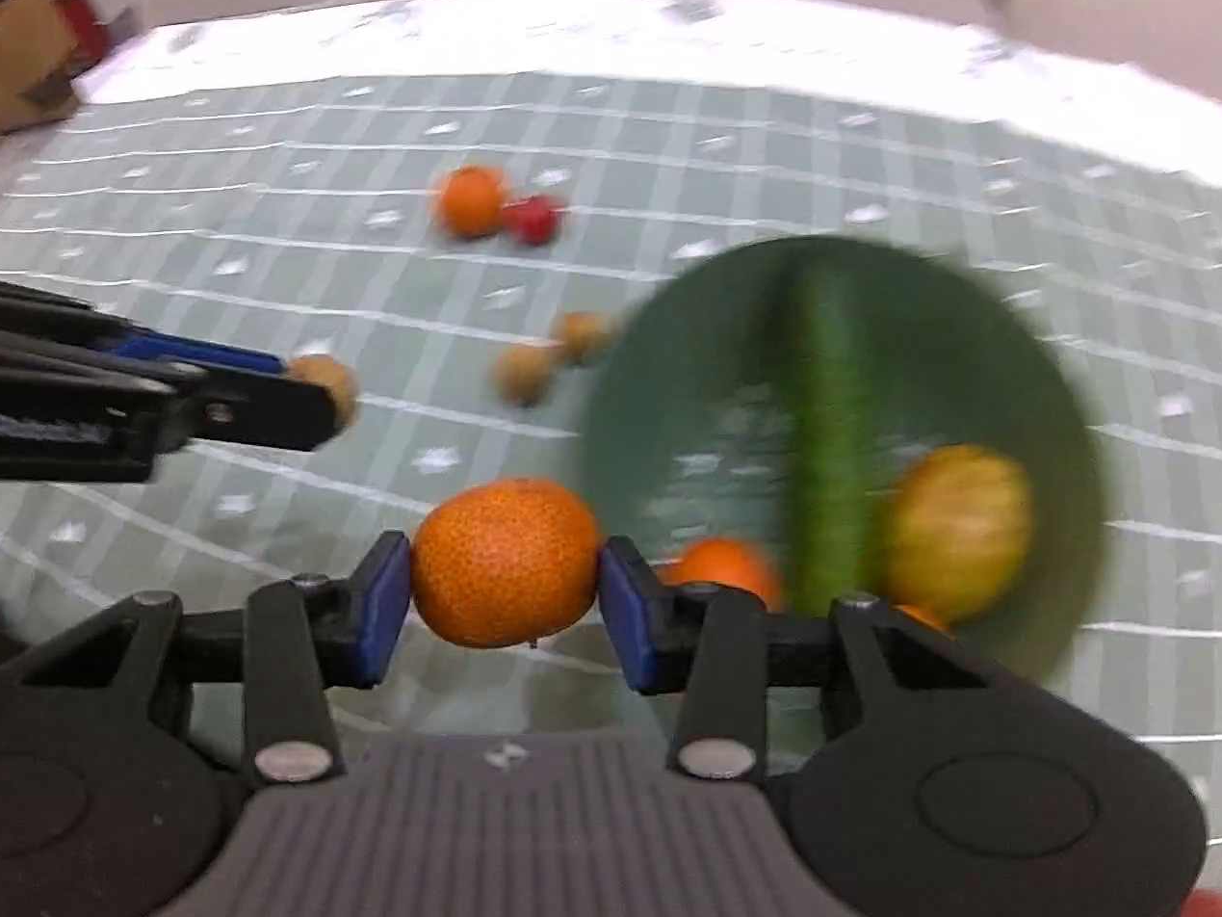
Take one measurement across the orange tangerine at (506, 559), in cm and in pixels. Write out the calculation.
True size ≈ 3.5 cm
Endpoints: (504, 479), (509, 647)
Size in pixels = √((509 - 504)² + (647 - 479)²) = 168 px
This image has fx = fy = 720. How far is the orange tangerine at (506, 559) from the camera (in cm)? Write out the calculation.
Depth = focal length · true size / size in pixels = 720 · 3.5 / 168 = 15.0 cm
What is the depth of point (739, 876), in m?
0.041
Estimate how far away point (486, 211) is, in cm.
40.0
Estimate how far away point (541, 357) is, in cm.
33.6
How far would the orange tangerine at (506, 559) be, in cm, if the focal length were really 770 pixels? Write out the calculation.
Depth = focal length · true size / size in pixels = 770 · 3.5 / 168 = 16.0 cm
